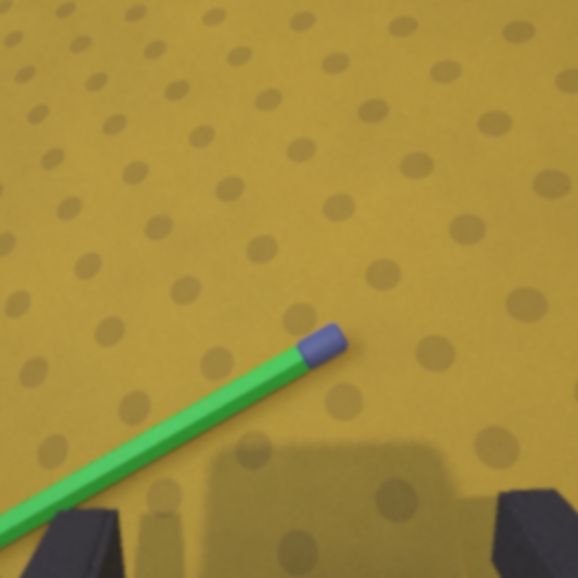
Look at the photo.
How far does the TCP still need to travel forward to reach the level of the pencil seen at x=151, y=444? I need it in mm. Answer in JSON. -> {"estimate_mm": 48}
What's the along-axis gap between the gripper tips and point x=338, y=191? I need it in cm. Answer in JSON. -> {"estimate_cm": 9.3}
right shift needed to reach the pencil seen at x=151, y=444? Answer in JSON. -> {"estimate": false}
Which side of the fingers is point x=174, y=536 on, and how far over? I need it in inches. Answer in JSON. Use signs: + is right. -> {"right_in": -1.1}
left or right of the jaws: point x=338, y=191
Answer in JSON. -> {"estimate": "right"}
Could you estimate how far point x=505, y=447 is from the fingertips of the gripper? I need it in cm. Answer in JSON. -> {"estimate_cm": 5.9}
